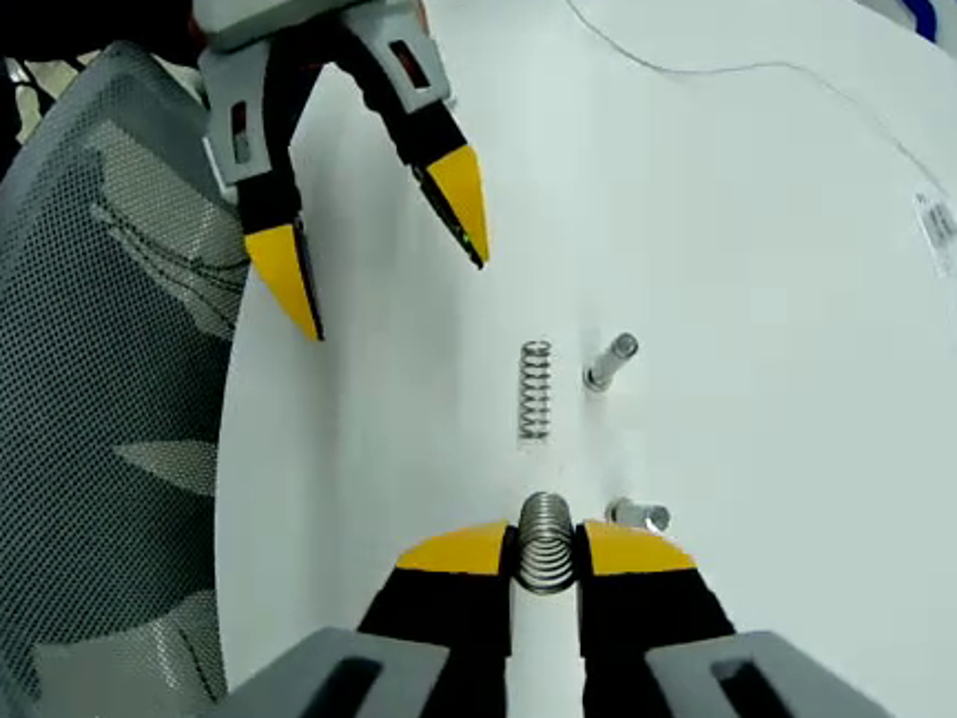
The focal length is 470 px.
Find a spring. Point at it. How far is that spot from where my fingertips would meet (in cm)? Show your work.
Where the fingertips would meet: at (561, 519), depth ≈ 12.5 cm
Spring: at (534, 360), depth ≈ 25.5 cm
Ahead = object depth - fingertip depth = 25.5 - 12.5 = 13.0 cm
Right of the fingertips ≈ -1.1 cm
Down from the fingertips ≈ -3.2 cm
Total distance = √(ahead² + right² + down²) = √(13.0² + (-1.1)² + (-3.2)²) = 13.4 cm
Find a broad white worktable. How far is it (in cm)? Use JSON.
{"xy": [687, 253], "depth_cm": 29.7}
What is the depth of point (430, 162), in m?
0.171
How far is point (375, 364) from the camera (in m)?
0.245
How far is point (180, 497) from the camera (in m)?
0.360
